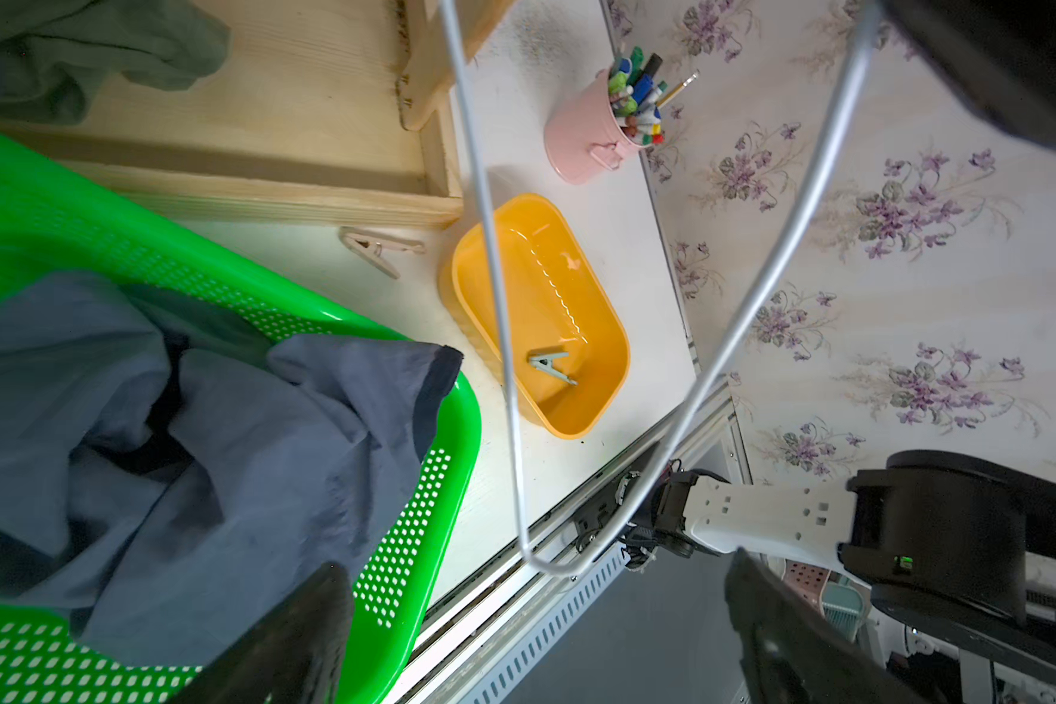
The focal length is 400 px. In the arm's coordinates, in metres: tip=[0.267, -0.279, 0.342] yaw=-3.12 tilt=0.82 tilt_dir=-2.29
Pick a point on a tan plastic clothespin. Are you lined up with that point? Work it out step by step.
Tan plastic clothespin: pixel (369, 244)
Going straight down, the gripper lands at: (347, 459)
Offset right in the image ≈ 0.025 m
Offset up in the image ≈ 0.177 m
Image right, in the arm's axes = (cos(yaw), sin(yaw)) = (cos(-3.12), sin(-3.12)) = (-1.000, -0.022)
Image up, in the arm's axes = (-sin(yaw), cos(yaw)) = (0.022, -1.000)
Move = offset right × image right + offset up × image up = 0.025 × (-1.000, -0.022) + 0.177 × (0.022, -1.000) = (-0.021, -0.178) m
Goal = tip + move = (0.267, -0.279) + (-0.021, -0.178) = (0.246, -0.457) m
Length of the move = √((-0.021)² + (-0.178)²) = 0.179 m
Lined up (within 0.02 m)? 0.179 ≥ 0.02, so no
